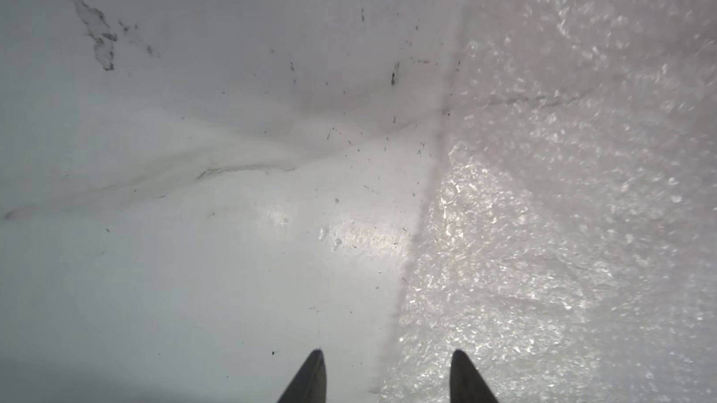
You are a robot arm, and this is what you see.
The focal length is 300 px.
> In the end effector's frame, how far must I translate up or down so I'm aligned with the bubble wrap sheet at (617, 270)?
Down: 3.6 cm.
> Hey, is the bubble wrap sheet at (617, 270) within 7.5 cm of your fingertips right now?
No.
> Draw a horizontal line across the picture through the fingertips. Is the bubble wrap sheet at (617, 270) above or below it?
Above.
